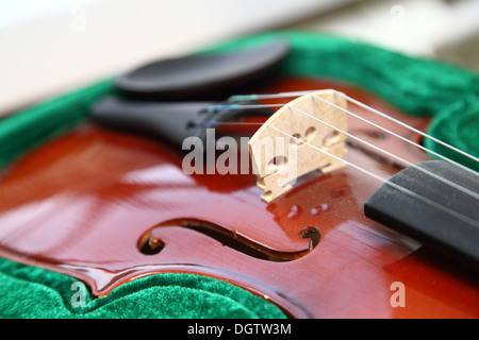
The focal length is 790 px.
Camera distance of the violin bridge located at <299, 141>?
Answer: Approx. 264 mm
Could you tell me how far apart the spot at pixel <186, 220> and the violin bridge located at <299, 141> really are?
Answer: Approx. 48 mm
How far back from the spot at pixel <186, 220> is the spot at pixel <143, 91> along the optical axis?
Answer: Approx. 63 mm
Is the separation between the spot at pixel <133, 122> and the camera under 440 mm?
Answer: Yes
